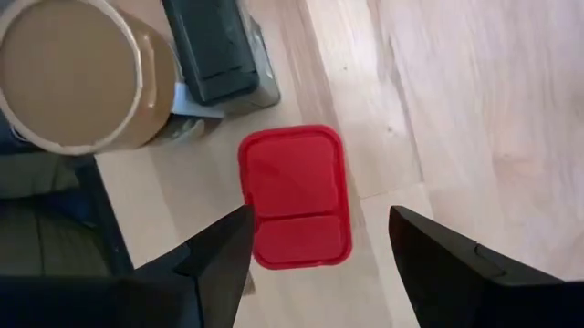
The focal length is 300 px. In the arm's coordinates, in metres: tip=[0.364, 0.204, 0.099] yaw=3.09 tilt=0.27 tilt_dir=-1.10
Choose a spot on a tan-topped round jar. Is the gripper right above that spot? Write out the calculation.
Tan-topped round jar: pixel (74, 74)
Spot straight below the gripper: (325, 201)
Offset right in the image ≈ -0.088 m
Offset up in the image ≈ 0.051 m
Image right, in the arm's axes = (cos(yaw), sin(yaw)) = (cos(3.09), sin(3.09)) = (-0.999, 0.052)
Image up, in the arm's axes = (-sin(yaw), cos(yaw)) = (-0.052, -0.999)
Move = offset right × image right + offset up × image up = -0.088 × (-0.999, 0.052) + 0.051 × (-0.052, -0.999) = (0.085, -0.056) m
Goal = tip + move = (0.364, 0.204) + (0.085, -0.056) = (0.449, 0.148) m
Length of the move = √(0.085² + (-0.056)²) = 0.102 m
Lined up (within 0.02 m)? 0.102 ≥ 0.02, so no
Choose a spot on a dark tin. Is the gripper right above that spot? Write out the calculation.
Dark tin: pixel (219, 46)
Spot straight below the gripper: (325, 201)
Offset right in the image ≈ -0.046 m
Offset up in the image ≈ 0.067 m
Image right, in the arm's axes = (cos(yaw), sin(yaw)) = (cos(3.09), sin(3.09)) = (-0.999, 0.052)
Image up, in the arm's axes = (-sin(yaw), cos(yaw)) = (-0.052, -0.999)
Move = offset right × image right + offset up × image up = -0.046 × (-0.999, 0.052) + 0.067 × (-0.052, -0.999) = (0.042, -0.069) m
Goal = tip + move = (0.364, 0.204) + (0.042, -0.069) = (0.406, 0.135) m
Length of the move = √(0.042² + (-0.069)²) = 0.081 m
Lined up (within 0.02 m)? 0.081 ≥ 0.02, so no
